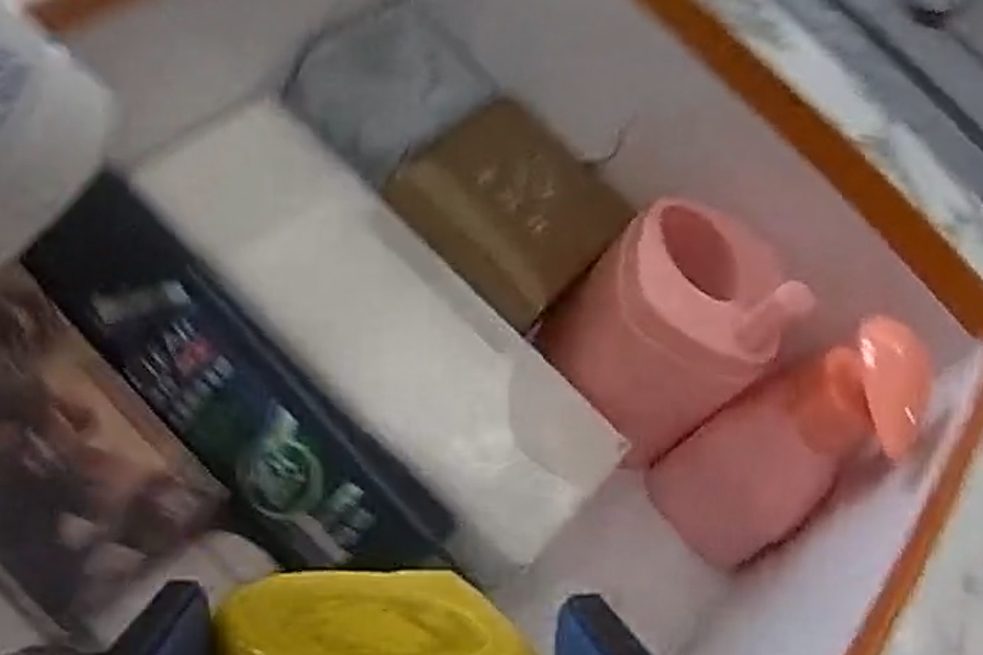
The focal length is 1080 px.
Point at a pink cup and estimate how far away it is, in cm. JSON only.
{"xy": [689, 302], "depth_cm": 27.3}
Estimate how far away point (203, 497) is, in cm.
25.4
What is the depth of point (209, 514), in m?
0.25
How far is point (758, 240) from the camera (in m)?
0.29
